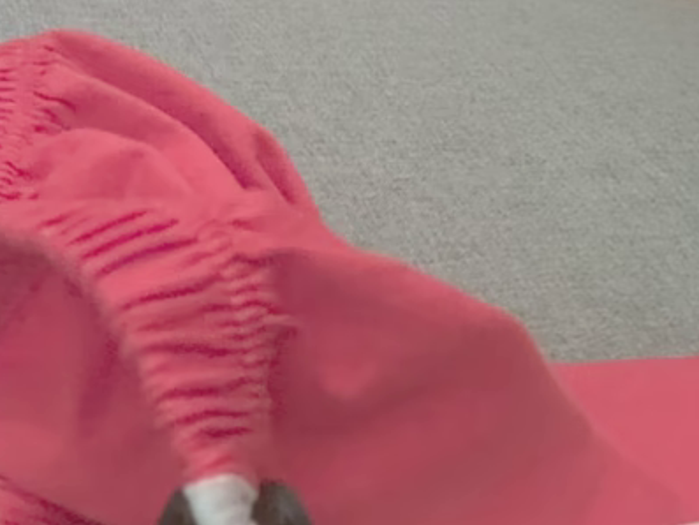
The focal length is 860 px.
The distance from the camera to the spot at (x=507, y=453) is 12.8 cm.
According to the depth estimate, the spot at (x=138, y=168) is 14.7 cm from the camera.
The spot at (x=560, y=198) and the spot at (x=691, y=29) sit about 22.4 cm from each other.
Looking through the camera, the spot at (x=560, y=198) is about 28.2 cm away.
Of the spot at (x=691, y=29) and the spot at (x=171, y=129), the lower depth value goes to the spot at (x=171, y=129).
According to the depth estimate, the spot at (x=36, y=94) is 16.2 cm from the camera.
